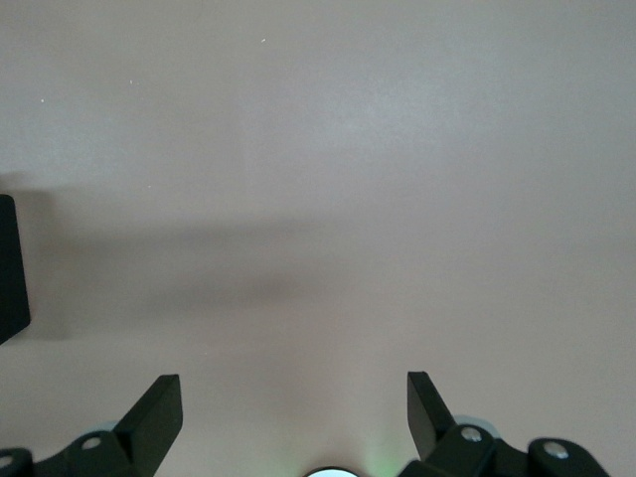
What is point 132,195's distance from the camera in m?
0.603

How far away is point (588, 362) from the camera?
64.4cm

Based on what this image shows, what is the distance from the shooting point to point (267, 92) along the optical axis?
22.33 inches

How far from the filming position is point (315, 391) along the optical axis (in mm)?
668

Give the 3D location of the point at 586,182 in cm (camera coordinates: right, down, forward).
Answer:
(40.7, -8.8, 58.2)

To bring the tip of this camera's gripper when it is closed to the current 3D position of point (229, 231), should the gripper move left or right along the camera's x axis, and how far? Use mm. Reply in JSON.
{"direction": "left", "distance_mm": 135}

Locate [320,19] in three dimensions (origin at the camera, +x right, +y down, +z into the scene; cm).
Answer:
(0.0, -31.5, 54.5)

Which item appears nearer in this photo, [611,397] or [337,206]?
[337,206]

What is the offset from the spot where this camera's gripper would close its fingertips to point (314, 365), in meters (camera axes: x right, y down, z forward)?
(0.001, 0.155, 0.494)

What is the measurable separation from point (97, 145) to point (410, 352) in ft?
1.974

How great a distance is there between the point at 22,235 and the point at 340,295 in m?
0.526

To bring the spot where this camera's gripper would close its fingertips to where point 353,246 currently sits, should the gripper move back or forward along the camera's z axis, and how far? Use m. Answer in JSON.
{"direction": "forward", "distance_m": 0.449}

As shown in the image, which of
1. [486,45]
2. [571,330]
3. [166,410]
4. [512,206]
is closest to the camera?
[166,410]

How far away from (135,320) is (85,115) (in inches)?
13.22

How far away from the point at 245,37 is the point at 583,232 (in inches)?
23.37

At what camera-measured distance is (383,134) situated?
576 millimetres

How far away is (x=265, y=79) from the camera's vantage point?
1.847ft

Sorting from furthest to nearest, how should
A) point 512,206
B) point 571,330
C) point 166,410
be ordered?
point 571,330 → point 512,206 → point 166,410

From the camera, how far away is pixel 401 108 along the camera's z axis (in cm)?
56.7

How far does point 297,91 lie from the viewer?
1.856 feet

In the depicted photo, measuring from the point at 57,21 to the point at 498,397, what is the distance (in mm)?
916

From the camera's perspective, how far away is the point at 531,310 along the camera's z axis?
0.627 m

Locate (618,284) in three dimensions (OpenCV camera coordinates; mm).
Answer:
(481, 72, 614)

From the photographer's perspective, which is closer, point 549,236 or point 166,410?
point 166,410

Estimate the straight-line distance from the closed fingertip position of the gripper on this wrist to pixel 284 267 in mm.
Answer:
462

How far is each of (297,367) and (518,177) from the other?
1.541ft

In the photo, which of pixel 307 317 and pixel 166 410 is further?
pixel 307 317
